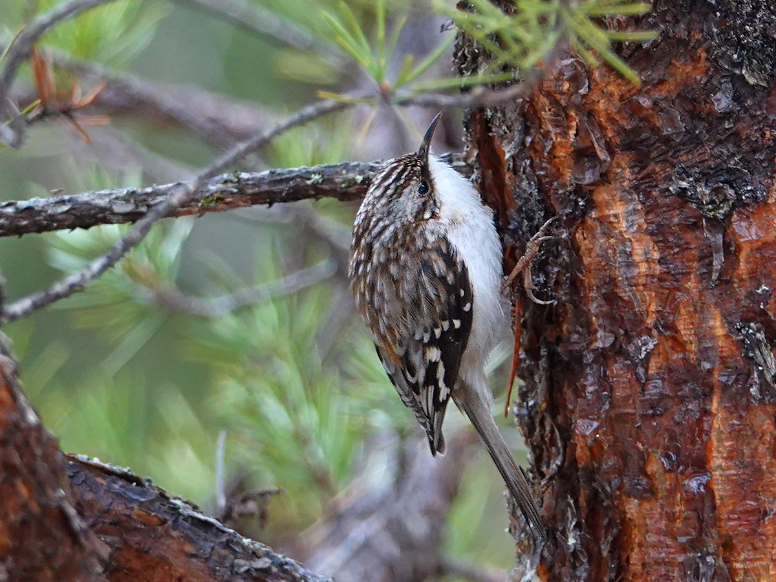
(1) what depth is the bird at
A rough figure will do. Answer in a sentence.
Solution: The estimated depth of the bird from the camera is 14in.
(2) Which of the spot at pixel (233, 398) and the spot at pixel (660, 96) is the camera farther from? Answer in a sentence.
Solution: In terms of distance to the camera, between the spot at pixel (233, 398) and the spot at pixel (660, 96) the larger belongs to the spot at pixel (233, 398).
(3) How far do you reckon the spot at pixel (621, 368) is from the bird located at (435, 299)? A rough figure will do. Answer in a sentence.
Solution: Between the spot at pixel (621, 368) and the bird located at (435, 299), the distance is 3in.
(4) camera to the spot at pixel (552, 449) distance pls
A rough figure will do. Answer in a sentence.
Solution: The distance from the camera to the spot at pixel (552, 449) is 11in.
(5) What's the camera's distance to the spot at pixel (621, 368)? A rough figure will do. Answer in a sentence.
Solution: In this image, the depth of the spot at pixel (621, 368) is roughly 11in.
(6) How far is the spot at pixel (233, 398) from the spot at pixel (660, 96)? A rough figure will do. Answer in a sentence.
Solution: The spot at pixel (233, 398) and the spot at pixel (660, 96) are 7in apart.
